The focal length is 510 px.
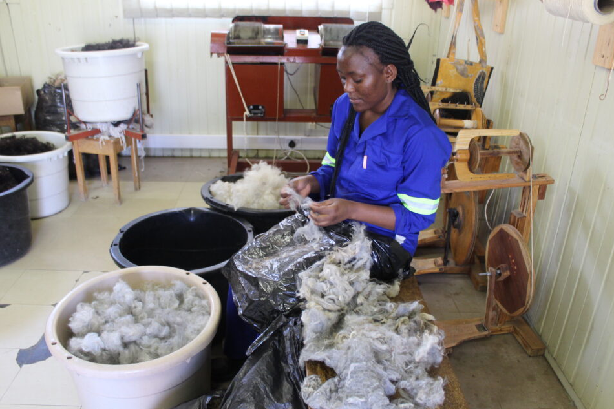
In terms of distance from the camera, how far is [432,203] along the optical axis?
1.54 metres

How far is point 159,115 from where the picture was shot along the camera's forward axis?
4007 millimetres

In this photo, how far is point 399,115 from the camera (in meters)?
1.56

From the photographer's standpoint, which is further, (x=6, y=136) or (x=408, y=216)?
(x=6, y=136)

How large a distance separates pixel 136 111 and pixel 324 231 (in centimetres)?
213

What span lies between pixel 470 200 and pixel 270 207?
954mm

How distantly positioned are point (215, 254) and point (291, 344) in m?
0.99

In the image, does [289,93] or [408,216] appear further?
[289,93]

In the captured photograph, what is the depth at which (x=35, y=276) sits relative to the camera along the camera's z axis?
2522mm

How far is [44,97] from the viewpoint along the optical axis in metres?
3.59

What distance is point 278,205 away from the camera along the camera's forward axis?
93.5 inches

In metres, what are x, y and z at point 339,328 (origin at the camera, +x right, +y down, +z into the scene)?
(0.09, 0.33, 1.35)

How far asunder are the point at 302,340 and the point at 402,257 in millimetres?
445

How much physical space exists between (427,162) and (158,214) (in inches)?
48.9

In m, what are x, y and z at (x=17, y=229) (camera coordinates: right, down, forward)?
(-1.48, 0.13, 2.61)

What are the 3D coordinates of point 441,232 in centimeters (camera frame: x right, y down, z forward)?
(74, 16, 279)

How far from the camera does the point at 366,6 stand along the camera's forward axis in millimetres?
3662

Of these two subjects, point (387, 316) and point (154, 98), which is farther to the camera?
point (154, 98)

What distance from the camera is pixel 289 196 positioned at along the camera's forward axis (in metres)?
1.77

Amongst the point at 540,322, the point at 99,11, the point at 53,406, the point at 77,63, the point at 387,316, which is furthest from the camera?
the point at 99,11

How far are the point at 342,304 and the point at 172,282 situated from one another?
663mm

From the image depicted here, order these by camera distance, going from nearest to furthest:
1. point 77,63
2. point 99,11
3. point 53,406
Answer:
point 53,406 → point 77,63 → point 99,11

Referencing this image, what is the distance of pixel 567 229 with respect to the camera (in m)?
1.95
